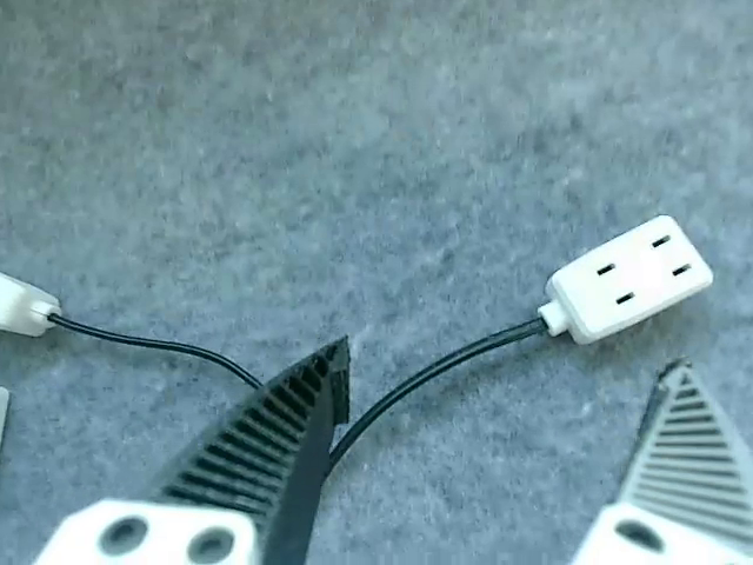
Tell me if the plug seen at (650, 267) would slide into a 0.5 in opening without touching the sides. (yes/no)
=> No
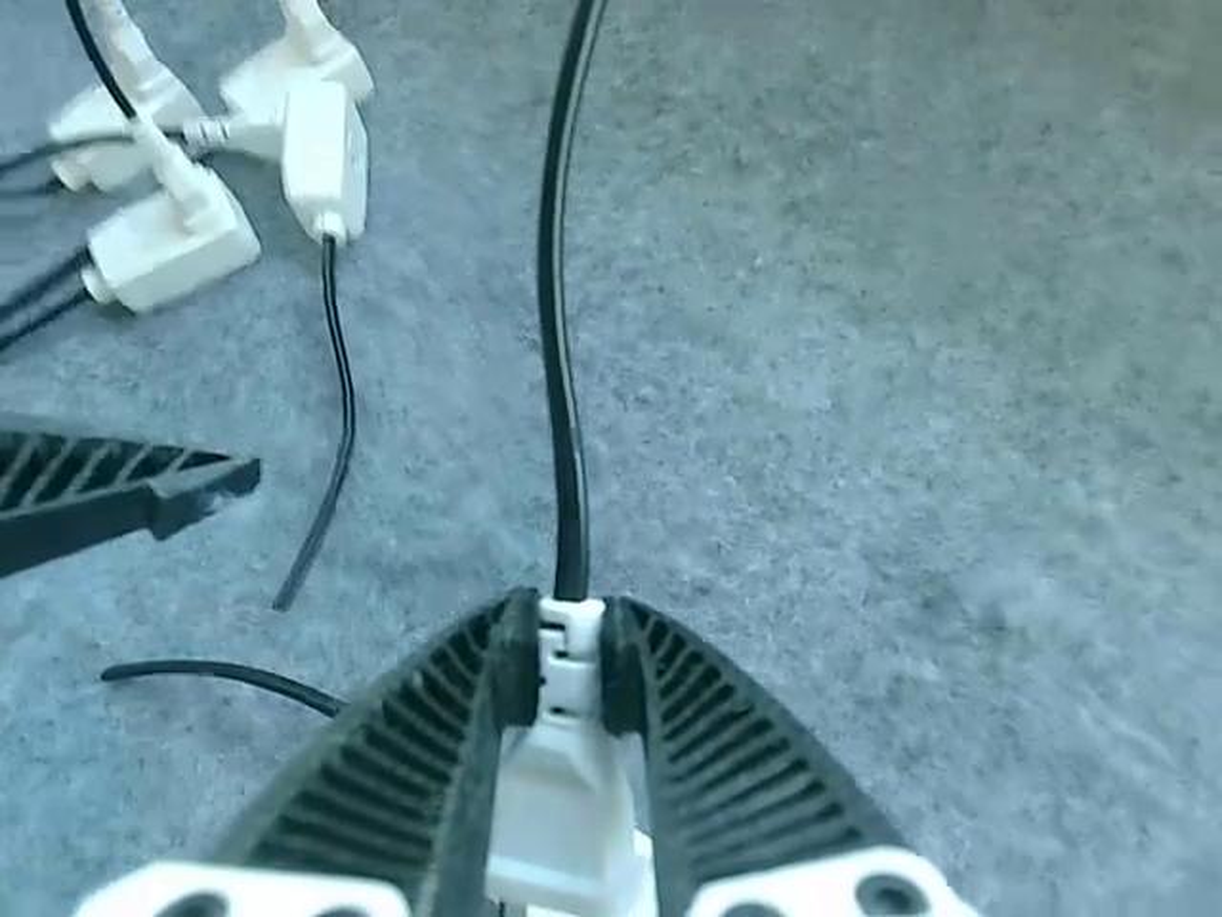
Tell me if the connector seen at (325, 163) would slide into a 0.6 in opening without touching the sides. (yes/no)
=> No
